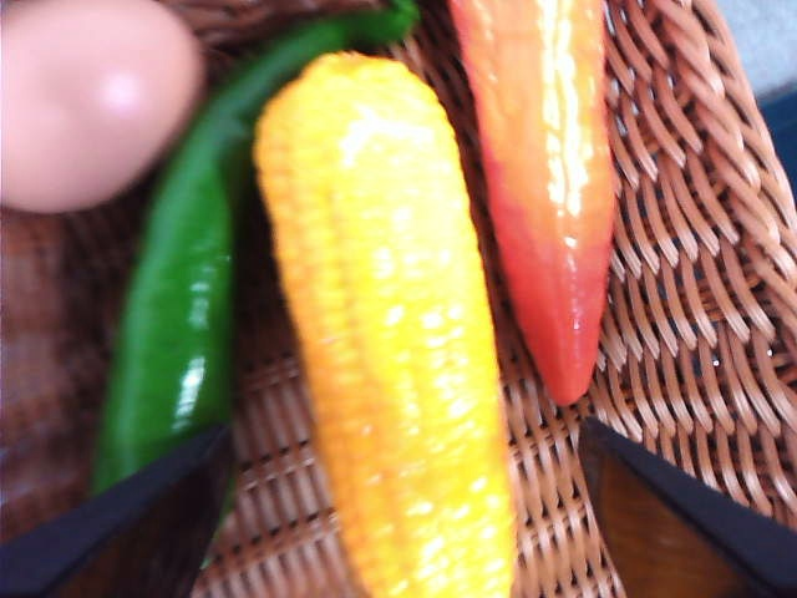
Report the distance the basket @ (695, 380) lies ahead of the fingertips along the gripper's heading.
Around 2.4 centimetres to go.
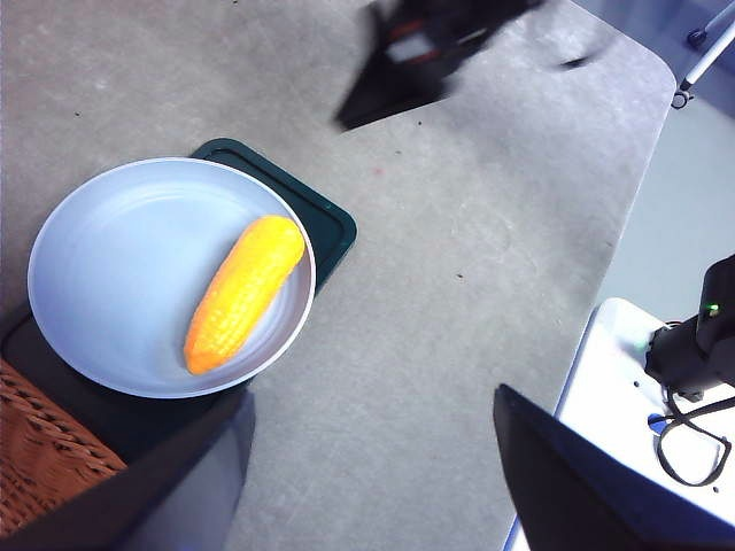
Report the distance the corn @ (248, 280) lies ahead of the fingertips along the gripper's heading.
Around 25.8 centimetres to go.
